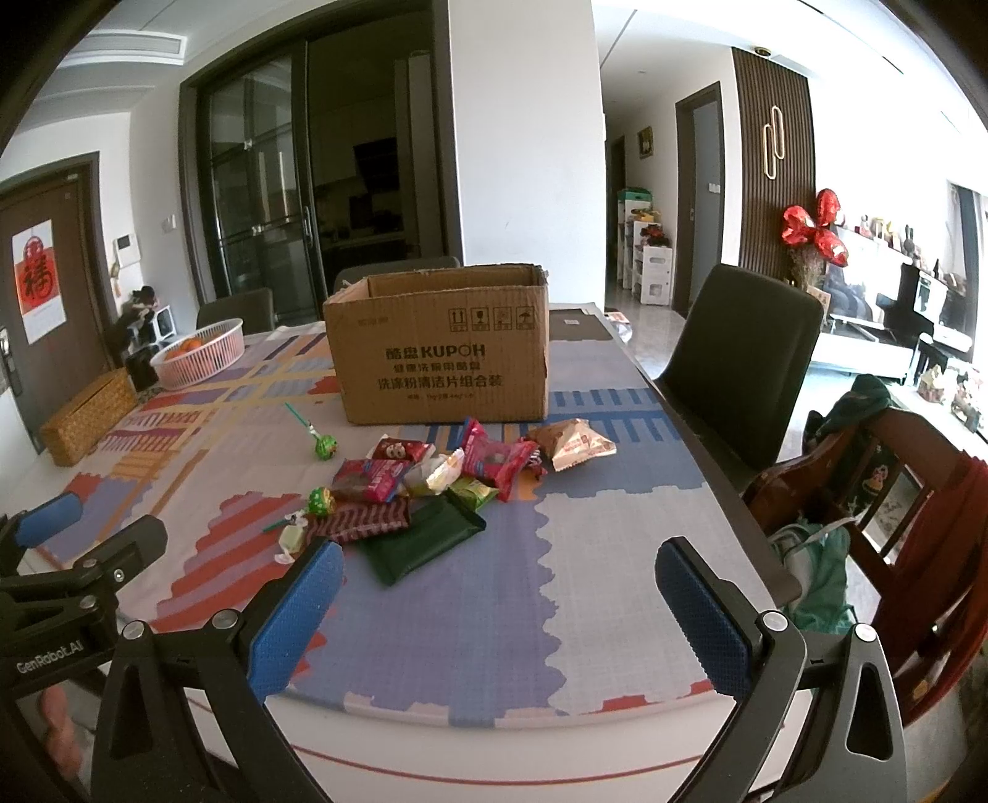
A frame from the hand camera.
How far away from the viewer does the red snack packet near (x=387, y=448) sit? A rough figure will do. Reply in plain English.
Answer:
Close to 362 millimetres.
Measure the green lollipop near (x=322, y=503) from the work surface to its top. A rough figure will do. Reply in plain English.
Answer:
It's 22 millimetres tall.
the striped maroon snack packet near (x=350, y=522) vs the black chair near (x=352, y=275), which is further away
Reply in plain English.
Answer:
My answer is the black chair.
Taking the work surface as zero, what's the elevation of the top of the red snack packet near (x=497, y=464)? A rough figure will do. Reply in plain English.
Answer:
It reaches 40 millimetres.
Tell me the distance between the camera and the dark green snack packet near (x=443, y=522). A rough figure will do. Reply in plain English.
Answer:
285 millimetres.
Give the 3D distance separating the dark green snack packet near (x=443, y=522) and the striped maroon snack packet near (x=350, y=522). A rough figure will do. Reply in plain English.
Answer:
Around 77 millimetres, point to point.
